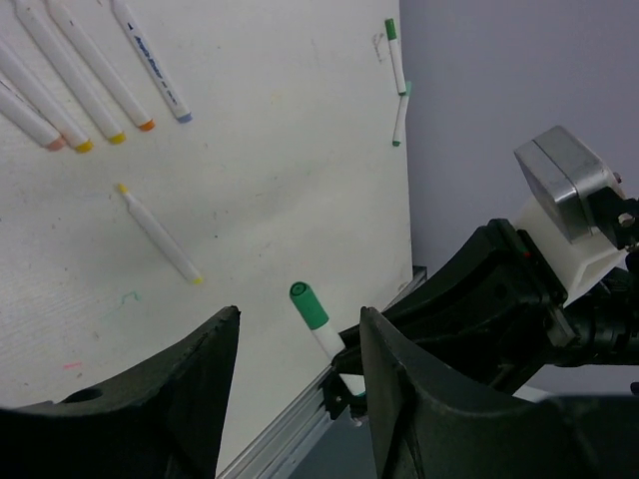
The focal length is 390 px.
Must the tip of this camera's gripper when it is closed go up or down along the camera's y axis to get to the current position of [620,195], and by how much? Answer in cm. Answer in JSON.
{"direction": "up", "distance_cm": 4.4}

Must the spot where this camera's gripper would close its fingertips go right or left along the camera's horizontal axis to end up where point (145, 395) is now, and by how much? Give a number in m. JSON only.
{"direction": "left", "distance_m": 0.023}

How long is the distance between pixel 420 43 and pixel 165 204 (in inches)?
22.59

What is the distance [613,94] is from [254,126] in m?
0.537

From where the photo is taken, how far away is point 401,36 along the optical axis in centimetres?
70.5

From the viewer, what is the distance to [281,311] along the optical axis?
47.1 centimetres

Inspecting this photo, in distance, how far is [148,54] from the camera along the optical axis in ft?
0.985

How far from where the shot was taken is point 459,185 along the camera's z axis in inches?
29.10

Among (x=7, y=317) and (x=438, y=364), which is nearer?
(x=438, y=364)

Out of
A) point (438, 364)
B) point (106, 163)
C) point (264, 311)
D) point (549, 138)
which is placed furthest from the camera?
point (264, 311)

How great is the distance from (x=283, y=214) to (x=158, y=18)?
0.224m

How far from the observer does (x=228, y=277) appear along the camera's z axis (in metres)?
0.397

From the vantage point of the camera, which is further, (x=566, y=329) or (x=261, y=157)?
(x=261, y=157)

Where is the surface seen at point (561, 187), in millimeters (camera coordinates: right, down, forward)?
(98, -23, 160)

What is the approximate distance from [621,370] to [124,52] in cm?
87.7

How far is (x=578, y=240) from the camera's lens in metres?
0.179

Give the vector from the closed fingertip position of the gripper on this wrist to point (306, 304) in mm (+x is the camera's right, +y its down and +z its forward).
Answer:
(-2, 9, 60)

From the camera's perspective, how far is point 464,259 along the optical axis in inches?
8.59

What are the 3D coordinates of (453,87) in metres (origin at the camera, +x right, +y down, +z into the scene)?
(0.227, -0.276, 0.687)

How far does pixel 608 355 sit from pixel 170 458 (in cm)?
24.5

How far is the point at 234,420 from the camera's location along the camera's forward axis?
0.422m

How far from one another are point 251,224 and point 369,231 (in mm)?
268

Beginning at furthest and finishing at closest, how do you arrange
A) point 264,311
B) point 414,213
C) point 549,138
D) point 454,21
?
1. point 414,213
2. point 454,21
3. point 264,311
4. point 549,138

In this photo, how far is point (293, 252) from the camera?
18.87 inches

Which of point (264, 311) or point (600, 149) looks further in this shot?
point (600, 149)

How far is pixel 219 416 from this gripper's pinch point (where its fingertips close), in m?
0.052

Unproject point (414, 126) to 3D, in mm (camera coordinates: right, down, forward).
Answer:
(171, -224, 747)
